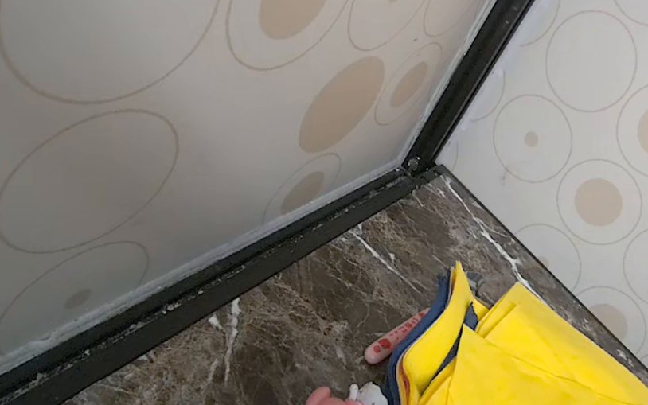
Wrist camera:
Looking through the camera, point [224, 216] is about 50 cm away.
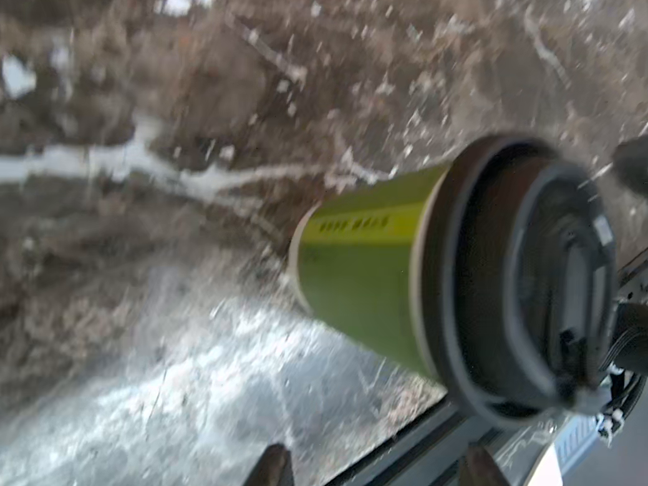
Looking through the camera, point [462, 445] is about 28 cm away.
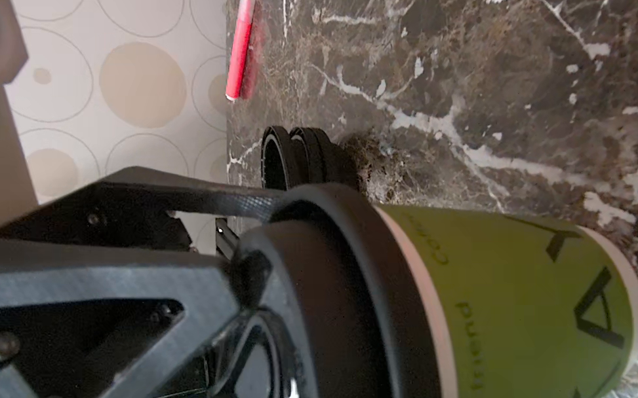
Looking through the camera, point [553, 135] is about 17 cm away.
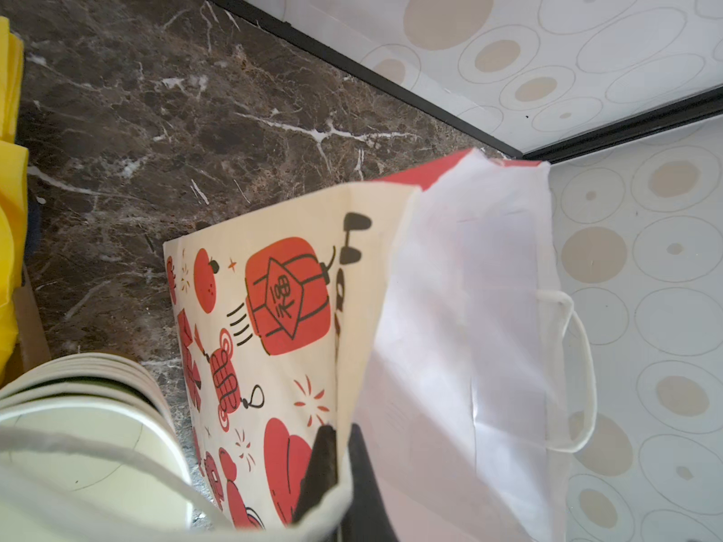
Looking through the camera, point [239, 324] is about 14 cm away.
